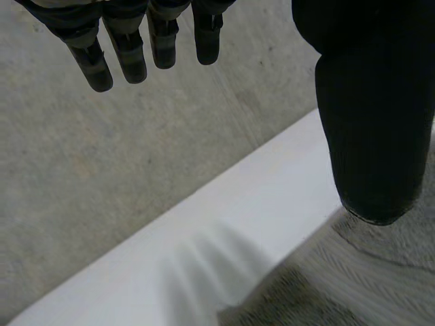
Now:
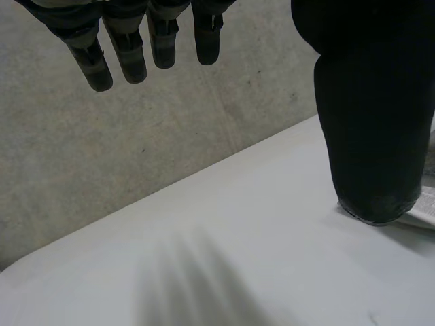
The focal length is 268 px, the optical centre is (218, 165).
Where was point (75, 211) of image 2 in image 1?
[78, 246]
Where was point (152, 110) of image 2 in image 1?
[153, 110]
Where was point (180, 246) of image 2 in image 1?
[230, 289]
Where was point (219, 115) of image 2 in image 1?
[232, 106]
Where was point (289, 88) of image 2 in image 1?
[307, 64]
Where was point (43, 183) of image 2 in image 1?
[33, 218]
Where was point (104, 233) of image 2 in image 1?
[117, 272]
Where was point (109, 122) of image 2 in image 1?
[104, 132]
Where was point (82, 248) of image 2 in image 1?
[92, 298]
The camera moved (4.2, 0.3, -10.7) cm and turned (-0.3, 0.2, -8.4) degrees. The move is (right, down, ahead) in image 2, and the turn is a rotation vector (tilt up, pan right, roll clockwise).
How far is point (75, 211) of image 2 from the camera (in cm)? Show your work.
Match in image 1: (78, 246)
Lens distortion: small
Corrected for the turn = (78, 246) rotated by (0.3, -0.2, 8.4) degrees = (67, 223)
Shift in y = 223 - 211 = 12 px
Pixels from centre = 223 - 165 = 58 px
Depth = (focal length * move down - pixels from centre * move ahead) / shift = (268 * 0.3 - 58 * (-10.7)) / 12 = (80.4 - (-620.6)) / 12 = 701 / 12 = 58.4 cm
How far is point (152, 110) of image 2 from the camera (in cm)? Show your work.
Match in image 1: (153, 110)
Lens distortion: small
Corrected for the turn = (153, 110) rotated by (0.3, -0.2, 8.4) degrees = (161, 100)
Shift in y = 100 - 110 = -10 px
Pixels from centre = 100 - 165 = -65 px
Depth = (focal length * move down - pixels from centre * move ahead) / shift = (268 * 0.3 - (-65) * (-10.7)) / (-10) = (80.4 - 695.5) / (-10) = -615.1 / (-10) = 61.5 cm
